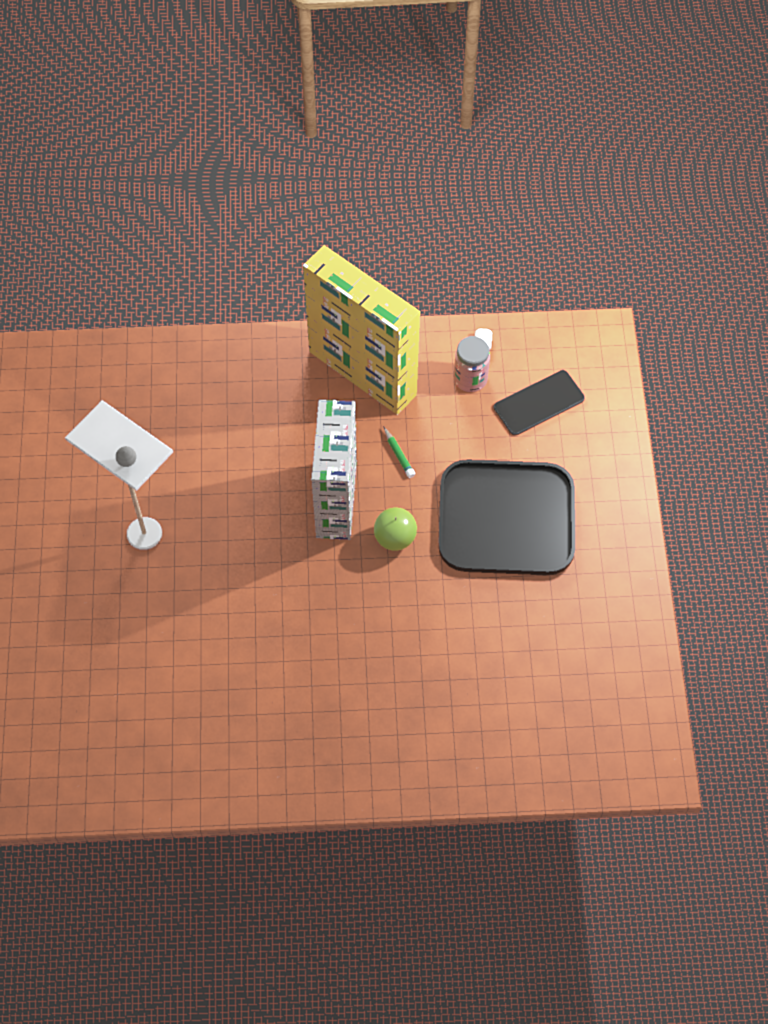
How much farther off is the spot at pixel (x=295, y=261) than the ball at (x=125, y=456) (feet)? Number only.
4
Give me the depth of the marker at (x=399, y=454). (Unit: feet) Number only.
9
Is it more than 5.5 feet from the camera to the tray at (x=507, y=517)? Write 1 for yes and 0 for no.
1
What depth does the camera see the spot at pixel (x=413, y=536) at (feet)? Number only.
9
